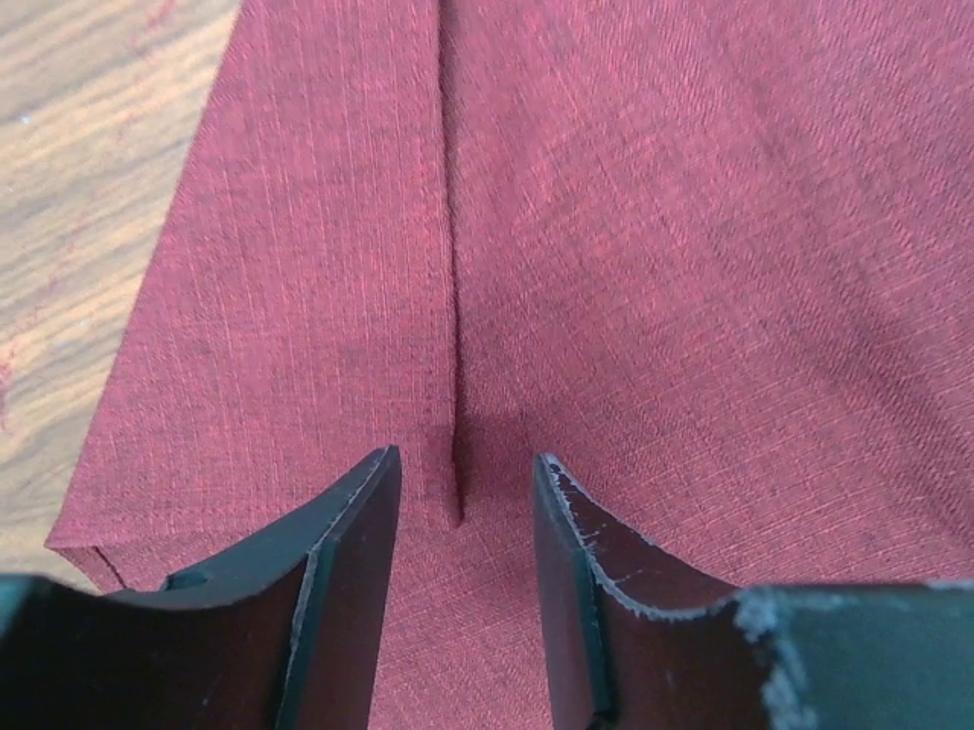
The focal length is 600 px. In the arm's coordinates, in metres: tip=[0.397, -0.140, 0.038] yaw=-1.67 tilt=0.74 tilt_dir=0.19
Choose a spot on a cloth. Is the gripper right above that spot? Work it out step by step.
Cloth: at (647, 242)
Going straight down, the gripper lands at: (486, 445)
Gap right in the picture ≈ 0.043 m
Gap up in the picture ≈ 0.056 m
Picture right, in the arm's axes = (cos(yaw), sin(yaw)) = (cos(-1.67), sin(-1.67)) = (-0.099, -0.995)
Picture up, in the arm's axes = (-sin(yaw), cos(yaw)) = (0.995, -0.099)
Move = gap right × picture right + gap up × picture up = 0.043 × (-0.099, -0.995) + 0.056 × (0.995, -0.099) = (0.051, -0.048) m
Goal = tip + move = (0.397, -0.140) + (0.051, -0.048) = (0.448, -0.188) m
Length of the move = √(0.051² + (-0.048)²) = 0.070 m
Lined up (within 0.02 m)? 0.070 ≥ 0.02, so no
